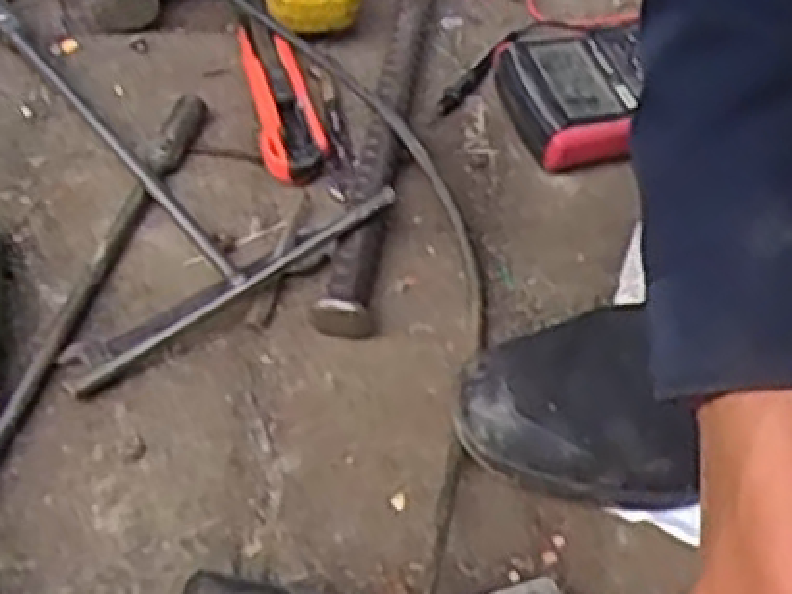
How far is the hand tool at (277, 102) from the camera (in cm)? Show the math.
Opposite edges: (249, 19), (299, 186)
Physical size parallel to the image plane ~ 10.0 cm
Size in the image = sqrt((299 - 249)**2 + (186 - 19)**2) = 174 px
Focal length ~ 1170 px
Depth = focal length * physical size / size in the image = 1170 * 10.0 / 174 = 67.2 cm
